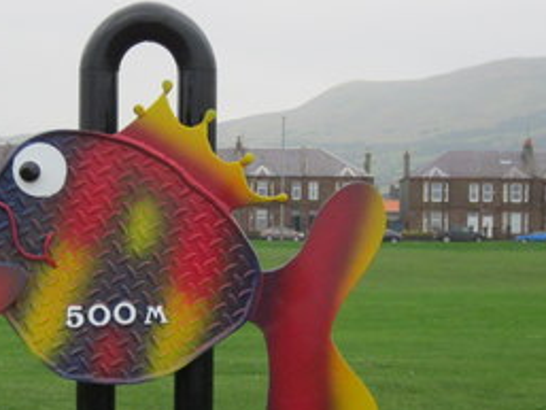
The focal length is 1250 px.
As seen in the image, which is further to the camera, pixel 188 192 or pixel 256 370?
pixel 256 370

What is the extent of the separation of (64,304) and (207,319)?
704 millimetres

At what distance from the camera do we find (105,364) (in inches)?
237

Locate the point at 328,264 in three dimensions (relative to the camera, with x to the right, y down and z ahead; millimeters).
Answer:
(276, 301, 6311)

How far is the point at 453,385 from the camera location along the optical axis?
20701 millimetres

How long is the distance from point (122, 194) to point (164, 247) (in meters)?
0.34

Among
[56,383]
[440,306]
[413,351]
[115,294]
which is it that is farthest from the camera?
[440,306]

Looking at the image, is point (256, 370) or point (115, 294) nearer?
point (115, 294)

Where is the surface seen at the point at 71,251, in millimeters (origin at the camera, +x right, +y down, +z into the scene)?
(-994, 230, 6083)

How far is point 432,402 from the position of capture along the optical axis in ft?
62.5

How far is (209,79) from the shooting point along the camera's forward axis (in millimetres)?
6257

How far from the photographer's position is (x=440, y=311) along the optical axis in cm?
3701

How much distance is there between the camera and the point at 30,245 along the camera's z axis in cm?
609

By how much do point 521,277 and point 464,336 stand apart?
29492mm

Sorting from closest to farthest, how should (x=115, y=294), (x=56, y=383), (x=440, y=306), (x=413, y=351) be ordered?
(x=115, y=294) < (x=56, y=383) < (x=413, y=351) < (x=440, y=306)

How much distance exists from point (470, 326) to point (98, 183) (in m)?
26.9

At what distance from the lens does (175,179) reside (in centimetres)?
614

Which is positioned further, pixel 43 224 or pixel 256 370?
pixel 256 370

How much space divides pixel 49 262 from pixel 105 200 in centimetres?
41

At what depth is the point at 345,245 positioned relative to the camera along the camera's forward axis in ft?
20.8

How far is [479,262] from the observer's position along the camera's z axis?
66.4m

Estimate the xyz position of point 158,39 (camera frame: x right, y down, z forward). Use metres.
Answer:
(-0.58, -0.83, 6.28)

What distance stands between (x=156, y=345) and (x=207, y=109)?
1202mm
